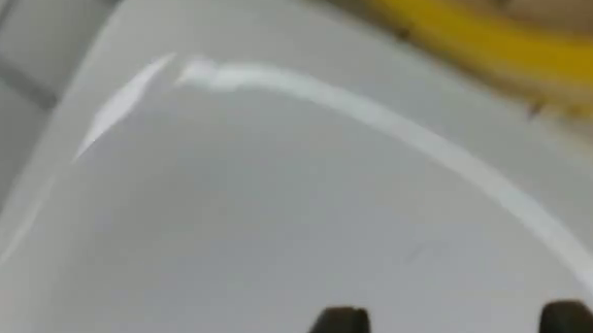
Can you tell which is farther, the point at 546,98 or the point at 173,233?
the point at 173,233

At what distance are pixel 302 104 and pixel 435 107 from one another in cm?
4.7

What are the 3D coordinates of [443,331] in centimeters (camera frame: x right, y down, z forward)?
(4.2, 4.8, 26.8)

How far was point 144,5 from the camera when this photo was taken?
32.2 cm

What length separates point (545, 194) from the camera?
254mm

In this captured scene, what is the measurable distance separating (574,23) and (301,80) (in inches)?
3.73

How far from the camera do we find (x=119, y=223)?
12.75 inches

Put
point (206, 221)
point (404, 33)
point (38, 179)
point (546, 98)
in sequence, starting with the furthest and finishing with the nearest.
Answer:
point (38, 179) → point (206, 221) → point (404, 33) → point (546, 98)

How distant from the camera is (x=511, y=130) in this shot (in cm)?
25.3

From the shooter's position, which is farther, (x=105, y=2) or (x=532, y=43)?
(x=105, y=2)

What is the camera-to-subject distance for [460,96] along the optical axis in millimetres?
260

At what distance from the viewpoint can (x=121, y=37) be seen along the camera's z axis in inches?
12.93

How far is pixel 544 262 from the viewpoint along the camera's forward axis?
25.6 centimetres

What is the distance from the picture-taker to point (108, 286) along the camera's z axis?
1.058 ft

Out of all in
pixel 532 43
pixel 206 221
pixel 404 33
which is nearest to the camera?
pixel 532 43

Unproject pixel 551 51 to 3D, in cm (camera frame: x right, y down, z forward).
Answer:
(5.7, -2.6, 20.5)

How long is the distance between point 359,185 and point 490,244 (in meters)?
0.045

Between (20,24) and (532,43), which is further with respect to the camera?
(20,24)

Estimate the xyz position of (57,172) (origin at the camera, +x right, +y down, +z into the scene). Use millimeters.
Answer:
(-82, 2, 337)

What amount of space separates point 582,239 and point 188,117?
0.135 m

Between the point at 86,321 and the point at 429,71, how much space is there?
0.146 metres

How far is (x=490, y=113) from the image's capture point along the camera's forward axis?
10.04 inches

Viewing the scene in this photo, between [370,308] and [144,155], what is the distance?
9.6 centimetres
